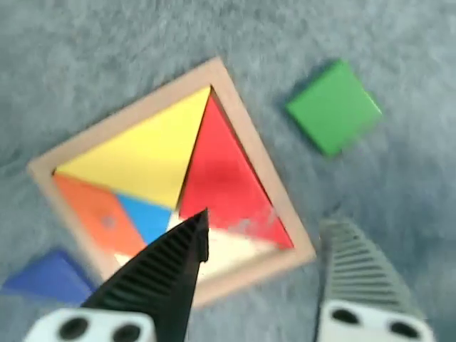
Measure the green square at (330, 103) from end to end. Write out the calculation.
Real size ≈ 3.5 cm
Edge pixels: (313, 82), (356, 134)
Apparent size = √((356 - 313)² + (134 - 82)²) = 67 px
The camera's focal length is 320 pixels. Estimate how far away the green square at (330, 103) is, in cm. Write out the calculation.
Depth = focal length · real size / apparent size = 320 · 3.5 / 67 = 16.7 cm
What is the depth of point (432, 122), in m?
0.17
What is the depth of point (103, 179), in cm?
17.9
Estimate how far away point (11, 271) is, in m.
0.21
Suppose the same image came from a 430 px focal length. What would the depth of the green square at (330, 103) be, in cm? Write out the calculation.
Depth = focal length · real size / apparent size = 430 · 3.5 / 67 = 22.5 cm
